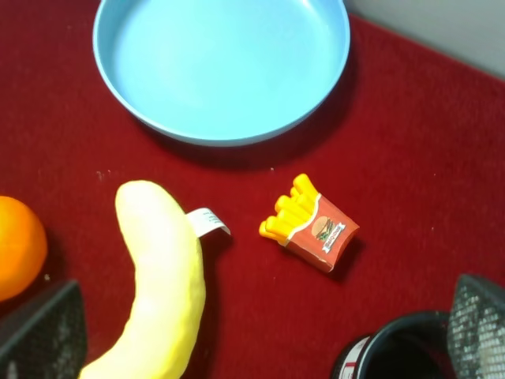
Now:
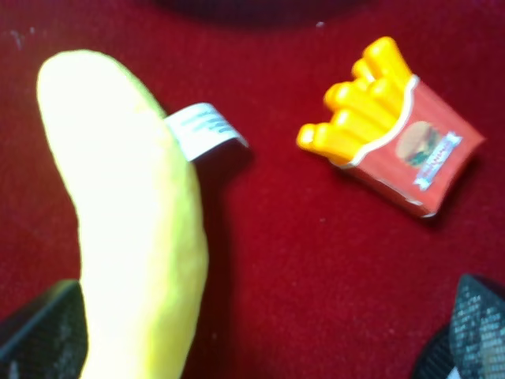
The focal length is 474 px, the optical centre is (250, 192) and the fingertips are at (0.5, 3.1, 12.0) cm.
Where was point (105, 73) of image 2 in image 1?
[153, 192]
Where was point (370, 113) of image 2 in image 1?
[296, 211]
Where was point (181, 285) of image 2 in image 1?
[192, 301]
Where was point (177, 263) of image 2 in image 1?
[189, 288]
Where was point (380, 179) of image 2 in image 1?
[304, 247]
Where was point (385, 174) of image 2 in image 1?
[306, 245]
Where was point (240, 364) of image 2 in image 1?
[222, 371]
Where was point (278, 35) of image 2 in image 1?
[249, 174]
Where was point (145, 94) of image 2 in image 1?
[175, 201]
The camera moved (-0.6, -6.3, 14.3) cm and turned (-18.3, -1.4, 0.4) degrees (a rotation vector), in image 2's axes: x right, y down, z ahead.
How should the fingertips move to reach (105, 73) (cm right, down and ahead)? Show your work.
Same point in image 1: (153, 192)
Lens distortion: small
Without the rotation = (153, 192) rotated by (18.3, 1.4, -0.4) degrees = (160, 36)
Disparity in x = 160 - 105 = 55 px
Pixels from centre = 160 - 250 = -90 px
Depth = (focal length * move right - pixels from centre * move ahead) / disparity = (474 * (-0.6) - (-90) * 14.3) / 55 = (-284.4 - (-1287)) / 55 = 1002.6 / 55 = 18.2 cm
Right of the camera = (x - centre x) * depth / focal length = (105 - 250) * 18.2 / 474 = -5.6 cm
Down from the camera = (y - centre y) * depth / focal length = (73 - 192) * 18.2 / 474 = -4.6 cm
From the fingertips = (right, down, depth) - fingertips = (-5.6, -4.6, 18.2) - (0.5, 3.1, 12.0) = (-6.1, -7.7, 6.2) cm
Between the fingers? no
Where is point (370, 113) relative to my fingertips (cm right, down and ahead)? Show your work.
Same point in image 1: (296, 211)
Lens distortion: small
Without the rotation = (296, 211) rotated by (18.3, 1.4, -0.4) degrees = (309, 55)
Disparity in x = 309 - 370 = -61 px
Pixels from centre = 309 - 250 = 59 px
Depth = (focal length * move right - pixels from centre * move ahead) / disparity = (474 * (-0.6) - 59 * 14.3) / (-61) = (-284.4 - 843.7) / (-61) = -1128.1 / (-61) = 18.5 cm
Right of the camera = (x - centre x) * depth / focal length = (370 - 250) * 18.5 / 474 = 4.7 cm
Down from the camera = (y - centre y) * depth / focal length = (113 - 192) * 18.5 / 474 = -3.1 cm
From the fingertips = (right, down, depth) - fingertips = (4.7, -3.1, 18.5) - (0.5, 3.1, 12.0) = (4.2, -6.2, 6.5) cm
Between the fingers? no
